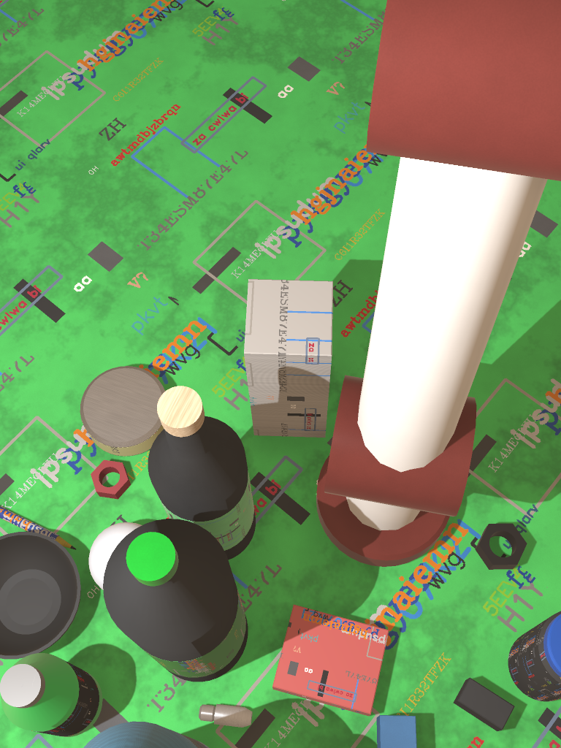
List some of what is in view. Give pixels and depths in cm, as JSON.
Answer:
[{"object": "can", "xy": [123, 410], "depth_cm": 90.1}, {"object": "nut", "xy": [508, 535], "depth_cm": 86.7}]

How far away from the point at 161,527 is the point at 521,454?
42.5 cm

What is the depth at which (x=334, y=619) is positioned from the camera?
0.827 meters

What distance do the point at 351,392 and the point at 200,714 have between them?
32.0 cm

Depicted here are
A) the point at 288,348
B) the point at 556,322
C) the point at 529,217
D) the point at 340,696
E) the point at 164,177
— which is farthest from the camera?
the point at 164,177

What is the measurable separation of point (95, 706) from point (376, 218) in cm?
57.3

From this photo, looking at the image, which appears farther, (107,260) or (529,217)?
(107,260)

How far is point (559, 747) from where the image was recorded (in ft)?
2.646

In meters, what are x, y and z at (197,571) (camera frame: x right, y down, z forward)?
(-0.054, 0.128, 0.603)

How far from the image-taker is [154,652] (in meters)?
0.655

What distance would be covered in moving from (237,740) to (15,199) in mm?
620

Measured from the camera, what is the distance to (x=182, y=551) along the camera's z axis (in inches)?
23.47

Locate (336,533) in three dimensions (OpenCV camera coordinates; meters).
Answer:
(0.051, 0.145, 0.850)

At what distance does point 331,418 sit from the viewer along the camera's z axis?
3.056 feet

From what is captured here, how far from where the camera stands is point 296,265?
100.2 centimetres

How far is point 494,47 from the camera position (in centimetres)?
36.9

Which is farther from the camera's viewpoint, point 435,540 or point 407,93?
point 435,540

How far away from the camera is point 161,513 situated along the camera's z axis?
895 millimetres
